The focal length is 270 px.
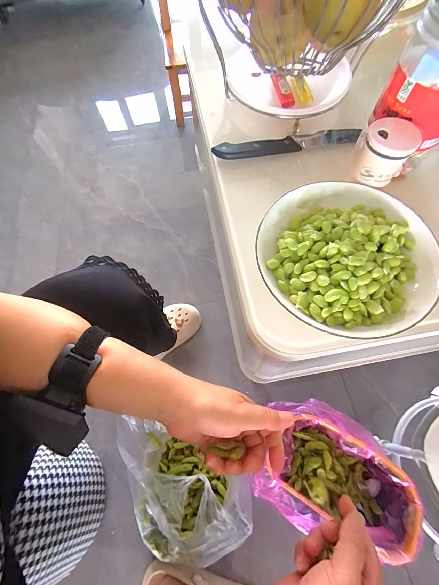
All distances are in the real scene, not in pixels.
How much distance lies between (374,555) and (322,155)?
45.4 cm

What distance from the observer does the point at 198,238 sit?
87.3 cm

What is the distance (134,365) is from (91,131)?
1.253 meters

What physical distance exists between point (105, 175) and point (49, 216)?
0.257 metres

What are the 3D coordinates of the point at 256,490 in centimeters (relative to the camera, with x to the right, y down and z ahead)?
(7.1, 38.0, 52.4)

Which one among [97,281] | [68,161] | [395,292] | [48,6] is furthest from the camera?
[48,6]

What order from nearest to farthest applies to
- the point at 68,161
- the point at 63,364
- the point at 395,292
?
the point at 63,364 → the point at 395,292 → the point at 68,161

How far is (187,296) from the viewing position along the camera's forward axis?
799mm

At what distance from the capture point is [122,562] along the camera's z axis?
0.573 meters

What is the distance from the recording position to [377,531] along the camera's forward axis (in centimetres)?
45.0

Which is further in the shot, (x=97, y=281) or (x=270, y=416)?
(x=97, y=281)

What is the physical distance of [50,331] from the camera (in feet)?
0.828

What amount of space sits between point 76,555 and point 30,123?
1455mm

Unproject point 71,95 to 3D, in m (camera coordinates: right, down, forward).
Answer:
(-0.667, -0.892, 1.234)

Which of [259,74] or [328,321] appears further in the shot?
[259,74]

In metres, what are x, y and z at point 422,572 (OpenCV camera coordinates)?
(0.421, 0.580, 0.566)

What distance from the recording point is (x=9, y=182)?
103.2 centimetres

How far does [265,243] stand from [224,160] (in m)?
0.158

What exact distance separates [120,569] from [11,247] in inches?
38.80

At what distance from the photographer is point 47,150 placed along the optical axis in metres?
1.099

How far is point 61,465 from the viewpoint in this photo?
51.3 cm

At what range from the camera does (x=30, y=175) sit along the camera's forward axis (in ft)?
3.317

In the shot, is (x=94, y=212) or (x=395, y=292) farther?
(x=94, y=212)
